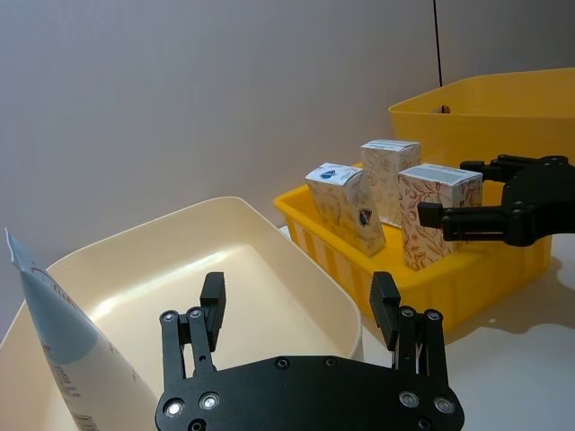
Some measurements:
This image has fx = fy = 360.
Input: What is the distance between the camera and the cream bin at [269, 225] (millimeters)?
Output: I'd say 359 millimeters.
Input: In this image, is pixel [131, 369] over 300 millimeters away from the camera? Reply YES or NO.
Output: NO
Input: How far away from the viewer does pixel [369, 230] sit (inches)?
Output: Approximately 14.8 inches.
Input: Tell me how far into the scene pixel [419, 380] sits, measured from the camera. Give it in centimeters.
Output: I'd estimate 11.8 centimeters.
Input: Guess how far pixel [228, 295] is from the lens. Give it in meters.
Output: 0.399 meters.
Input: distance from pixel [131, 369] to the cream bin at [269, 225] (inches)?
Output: Close to 7.0 inches.
